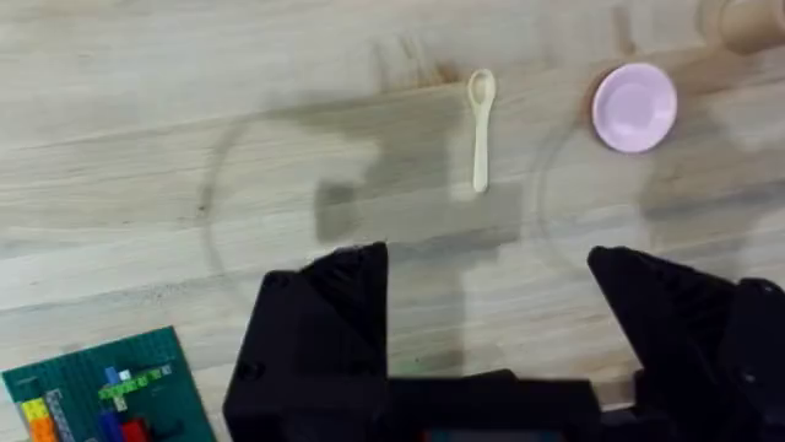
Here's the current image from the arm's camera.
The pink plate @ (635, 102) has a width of 7.9 centimeters.
